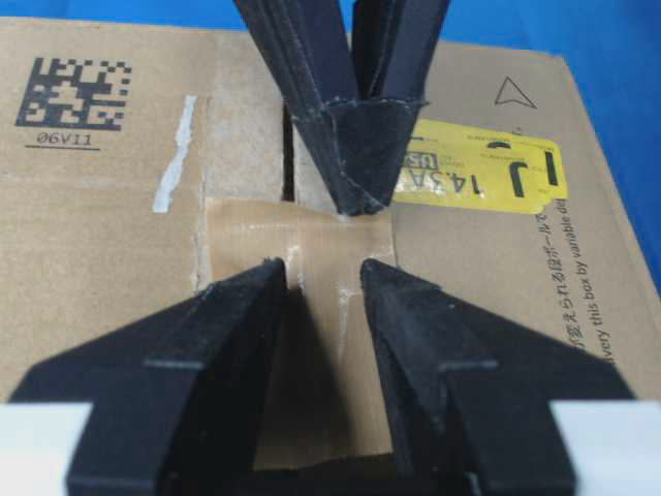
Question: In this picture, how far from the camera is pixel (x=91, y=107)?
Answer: The camera is 20.0cm from pixel (x=91, y=107).

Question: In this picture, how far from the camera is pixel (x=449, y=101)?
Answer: The camera is 22.0cm from pixel (x=449, y=101).

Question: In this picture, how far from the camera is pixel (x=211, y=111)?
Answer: The camera is 20.4cm from pixel (x=211, y=111).

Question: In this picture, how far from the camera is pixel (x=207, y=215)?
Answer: The camera is 18.3cm from pixel (x=207, y=215).

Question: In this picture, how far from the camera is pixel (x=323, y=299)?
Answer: The camera is 17.1cm from pixel (x=323, y=299).

